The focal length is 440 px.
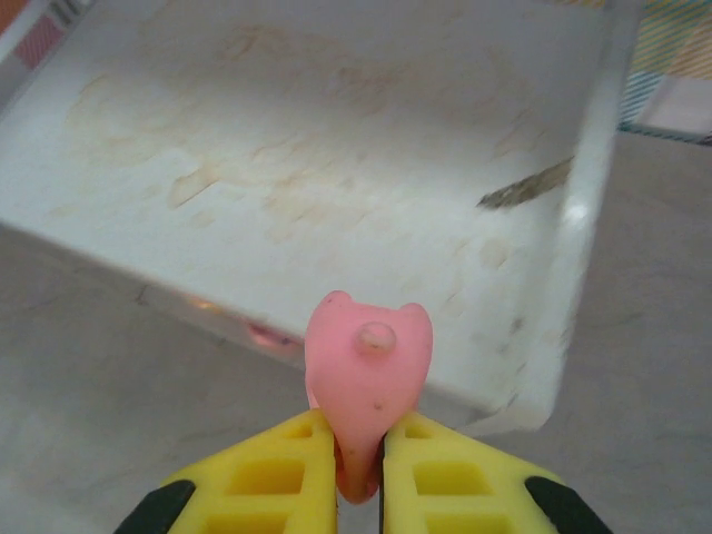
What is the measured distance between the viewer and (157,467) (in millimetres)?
478

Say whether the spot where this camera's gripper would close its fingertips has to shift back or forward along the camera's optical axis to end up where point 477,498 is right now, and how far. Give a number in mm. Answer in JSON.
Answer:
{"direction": "back", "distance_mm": 35}

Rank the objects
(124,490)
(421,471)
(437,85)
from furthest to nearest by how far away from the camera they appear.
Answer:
1. (124,490)
2. (437,85)
3. (421,471)

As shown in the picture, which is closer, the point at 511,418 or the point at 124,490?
the point at 511,418

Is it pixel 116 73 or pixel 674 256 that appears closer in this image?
pixel 116 73

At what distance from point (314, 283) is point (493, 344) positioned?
7.2 centimetres

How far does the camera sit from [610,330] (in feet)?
1.55

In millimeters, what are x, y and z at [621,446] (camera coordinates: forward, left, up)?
(432, -270, -178)

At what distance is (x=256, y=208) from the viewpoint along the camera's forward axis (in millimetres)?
192

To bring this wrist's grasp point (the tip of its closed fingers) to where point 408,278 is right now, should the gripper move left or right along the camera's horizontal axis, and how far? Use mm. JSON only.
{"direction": "right", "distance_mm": 21}

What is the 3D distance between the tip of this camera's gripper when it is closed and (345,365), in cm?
2.1

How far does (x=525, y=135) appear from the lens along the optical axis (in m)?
0.19

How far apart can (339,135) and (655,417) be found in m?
0.45

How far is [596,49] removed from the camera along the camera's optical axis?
20.1cm

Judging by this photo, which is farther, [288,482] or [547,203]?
[547,203]

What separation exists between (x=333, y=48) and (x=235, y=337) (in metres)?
0.23

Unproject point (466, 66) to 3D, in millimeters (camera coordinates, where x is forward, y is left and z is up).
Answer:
(207, -55, 96)

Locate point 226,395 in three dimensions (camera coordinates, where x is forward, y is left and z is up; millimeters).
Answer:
(500, 143, -146)

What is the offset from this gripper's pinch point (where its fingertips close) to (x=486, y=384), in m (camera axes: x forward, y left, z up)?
(0.060, -0.046, -0.005)

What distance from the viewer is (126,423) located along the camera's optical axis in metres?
0.50

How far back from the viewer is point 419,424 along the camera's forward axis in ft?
0.27

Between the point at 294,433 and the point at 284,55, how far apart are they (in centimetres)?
20.4

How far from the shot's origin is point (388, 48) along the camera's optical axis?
218 mm

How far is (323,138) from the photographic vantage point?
7.95 inches

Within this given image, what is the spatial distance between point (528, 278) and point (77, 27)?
28.3cm

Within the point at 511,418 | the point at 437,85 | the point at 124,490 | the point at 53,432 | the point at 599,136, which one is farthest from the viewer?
the point at 53,432
